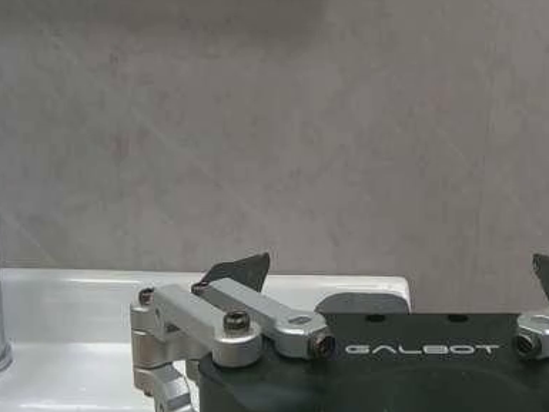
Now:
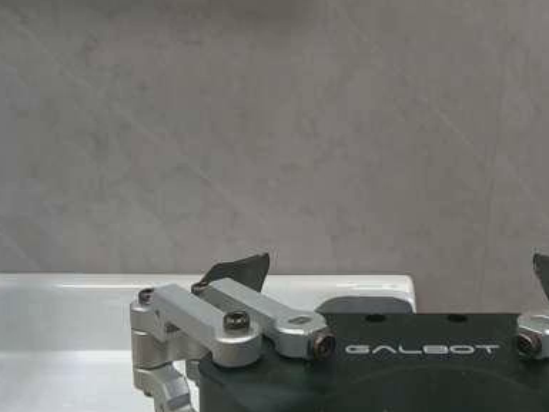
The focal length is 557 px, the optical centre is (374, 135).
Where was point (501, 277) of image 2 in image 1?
[490, 281]
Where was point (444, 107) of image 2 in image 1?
[437, 120]
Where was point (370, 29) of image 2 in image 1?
[371, 47]
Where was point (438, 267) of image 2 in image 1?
[431, 271]
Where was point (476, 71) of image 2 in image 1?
[468, 88]
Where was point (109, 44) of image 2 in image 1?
[133, 56]
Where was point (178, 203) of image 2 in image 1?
[191, 204]
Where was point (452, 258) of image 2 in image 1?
[444, 263]
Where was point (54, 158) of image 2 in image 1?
[78, 160]
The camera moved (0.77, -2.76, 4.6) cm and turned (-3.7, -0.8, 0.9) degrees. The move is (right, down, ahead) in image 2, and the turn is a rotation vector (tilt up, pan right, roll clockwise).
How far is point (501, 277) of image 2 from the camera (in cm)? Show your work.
Same point in image 1: (490, 281)
Lens distortion: small
Without the rotation = (490, 281) rotated by (3.7, 0.8, -0.9) degrees = (498, 242)
Shift in y = 242 − 277 = -35 px
Pixels from centre = 242 − 135 = 107 px
Depth = (focal length × move down − pixels from centre × move ahead) / shift = (557 × (-2.76) − 107 × 4.6) / (-35) = (-1537.32 − 492.2) / (-35) = -2029.52 / (-35) = 58.0 cm
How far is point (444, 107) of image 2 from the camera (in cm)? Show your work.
Same point in image 1: (437, 120)
Lens distortion: small
Without the rotation = (437, 120) rotated by (3.7, 0.8, -0.9) degrees = (445, 83)
Shift in y = 83 − 107 = -24 px
Pixels from centre = 83 − 135 = -52 px
Depth = (focal length × move down − pixels from centre × move ahead) / shift = (557 × (-2.76) − (-52) × 4.6) / (-24) = (-1537.32 − (-239.2)) / (-24) = -1298.12 / (-24) = 54.1 cm
